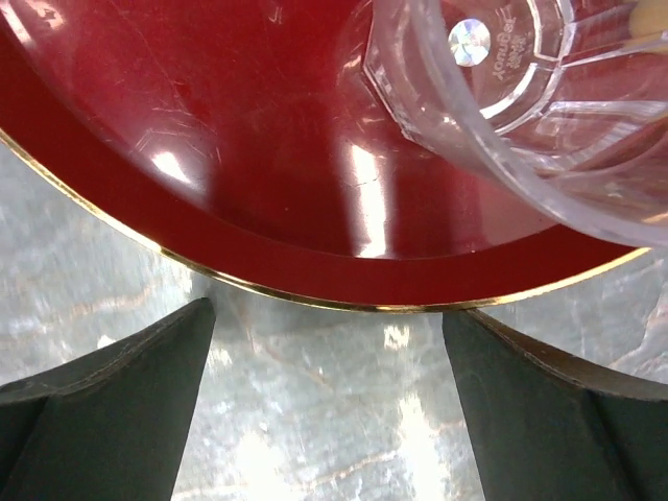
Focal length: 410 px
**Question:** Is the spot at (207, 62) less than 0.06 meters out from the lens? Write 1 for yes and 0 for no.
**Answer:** 0

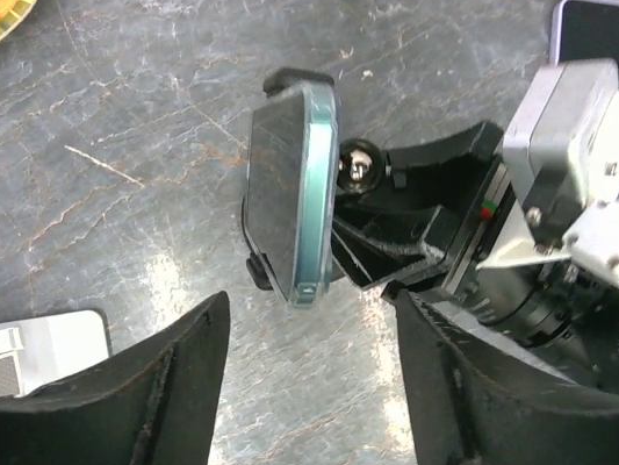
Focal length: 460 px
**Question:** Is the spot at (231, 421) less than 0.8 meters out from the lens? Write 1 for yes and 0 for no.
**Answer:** 1

